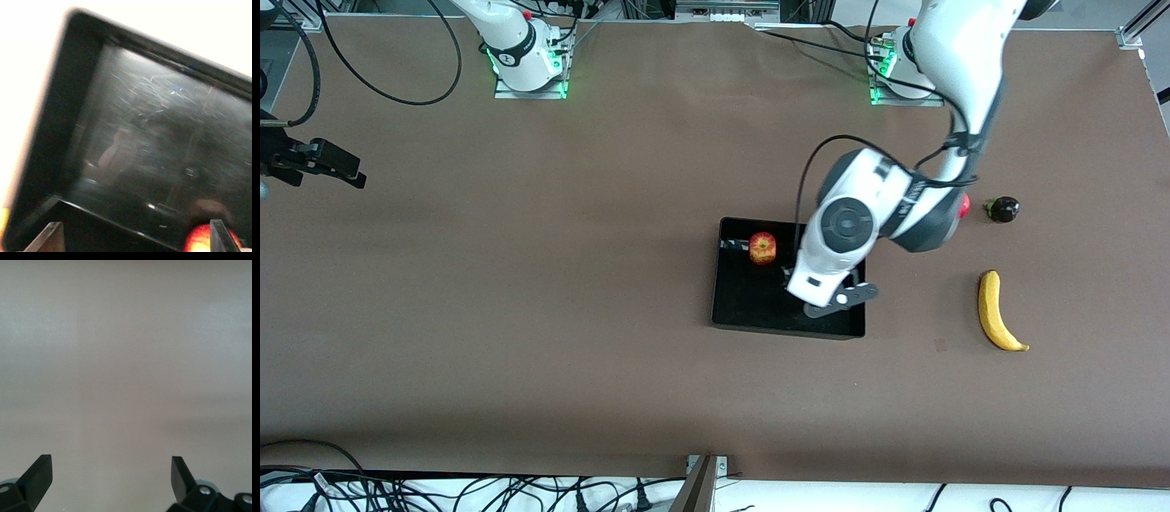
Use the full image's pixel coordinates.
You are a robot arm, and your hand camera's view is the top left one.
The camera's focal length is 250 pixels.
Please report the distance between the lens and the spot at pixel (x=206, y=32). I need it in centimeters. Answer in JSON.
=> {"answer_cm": 27}
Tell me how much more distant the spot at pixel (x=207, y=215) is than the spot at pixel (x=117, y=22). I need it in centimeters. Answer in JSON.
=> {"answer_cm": 12}
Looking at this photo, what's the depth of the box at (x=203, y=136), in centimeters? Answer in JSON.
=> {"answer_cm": 29}
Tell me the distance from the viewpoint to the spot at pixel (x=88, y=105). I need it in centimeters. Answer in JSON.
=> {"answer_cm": 31}
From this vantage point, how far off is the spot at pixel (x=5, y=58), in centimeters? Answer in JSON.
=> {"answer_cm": 33}
